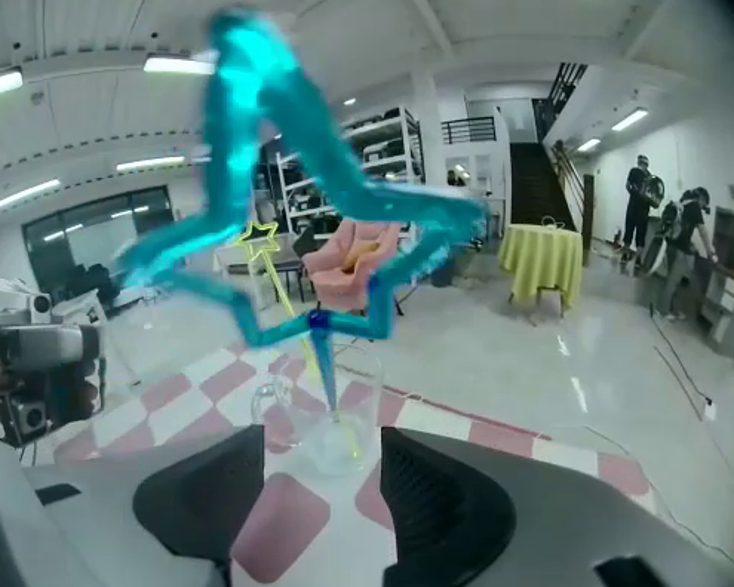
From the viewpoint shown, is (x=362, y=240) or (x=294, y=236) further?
(x=294, y=236)

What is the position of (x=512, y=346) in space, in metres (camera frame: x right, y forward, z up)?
(1.006, 1.426, -0.336)

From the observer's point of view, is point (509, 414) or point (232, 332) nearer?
point (509, 414)

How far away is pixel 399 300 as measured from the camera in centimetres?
225.8

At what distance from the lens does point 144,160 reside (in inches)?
90.52

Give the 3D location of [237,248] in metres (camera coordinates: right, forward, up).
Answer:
(-1.321, 2.083, 0.500)

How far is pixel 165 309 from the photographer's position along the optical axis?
2685mm

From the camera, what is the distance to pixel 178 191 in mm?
3747

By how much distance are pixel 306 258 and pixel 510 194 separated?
4057mm

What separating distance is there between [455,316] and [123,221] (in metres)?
6.081

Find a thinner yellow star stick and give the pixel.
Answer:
(257, 240)

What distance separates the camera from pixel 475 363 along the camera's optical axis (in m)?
1.284

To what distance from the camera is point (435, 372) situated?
4.050ft

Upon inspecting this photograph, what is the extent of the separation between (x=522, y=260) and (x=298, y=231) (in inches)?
120.52

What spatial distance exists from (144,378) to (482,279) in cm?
364.9

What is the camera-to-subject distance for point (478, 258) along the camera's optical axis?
268.1cm

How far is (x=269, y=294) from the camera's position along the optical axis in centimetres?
268.3
